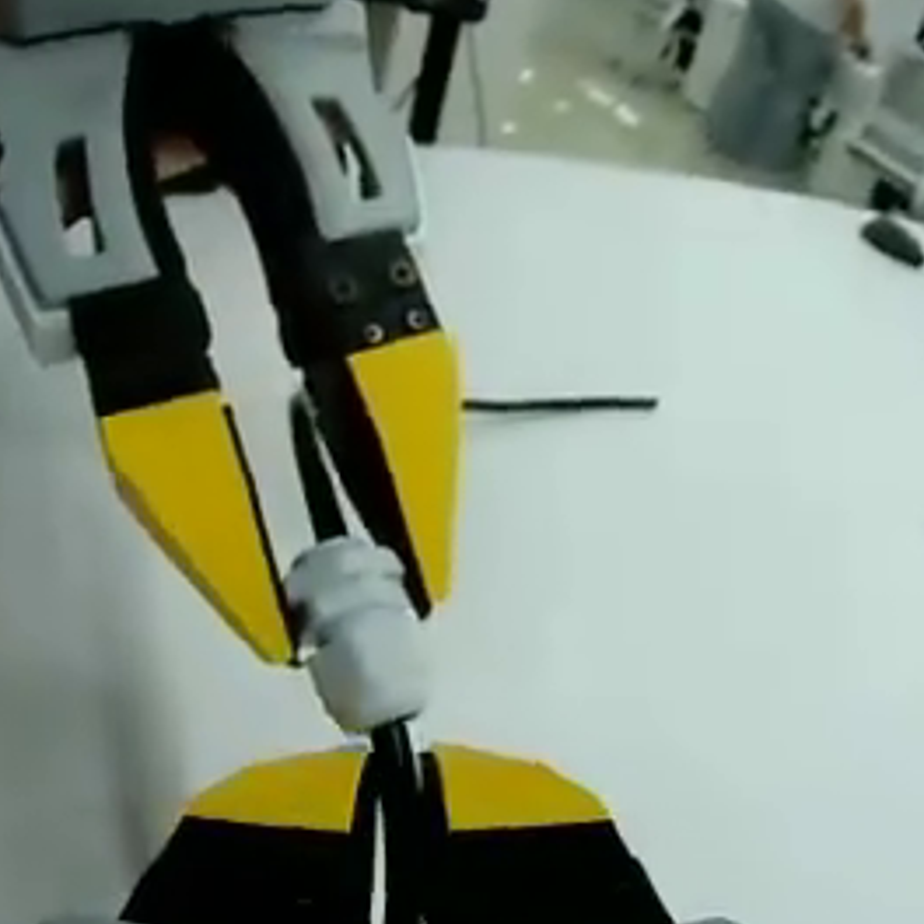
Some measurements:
To grasp the gland at (362, 635), the gripper must open about 20 mm.
The z-distance from the camera to the gland at (362, 635) is 113 mm.
